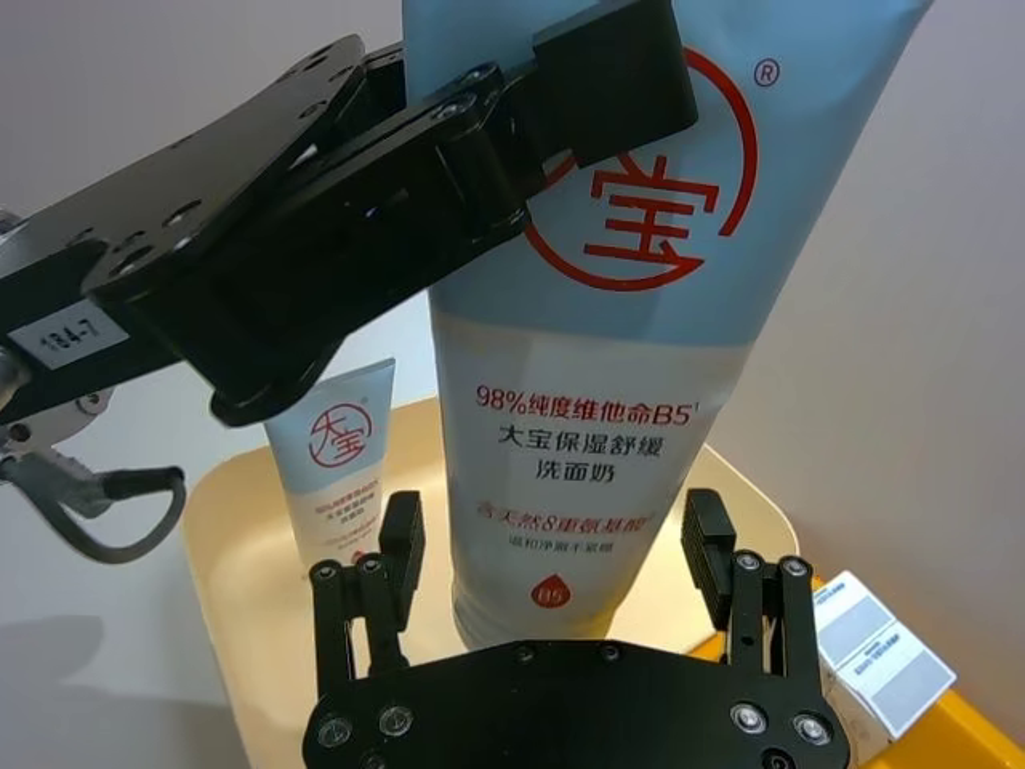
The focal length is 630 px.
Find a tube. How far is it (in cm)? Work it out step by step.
Pixel: (329, 441)
Edges: (274, 455), (380, 465)
Size in pixels = sqrt((380 - 274)^2 + (465 - 455)^2) = 106 px
Physical size ≈ 6.2 cm
Depth = focal length * physical size / size in pixels = 630 * 6.2 / 106 = 36.8 cm
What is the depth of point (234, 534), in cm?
42.4
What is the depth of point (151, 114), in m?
0.613
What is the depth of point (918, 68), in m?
0.294
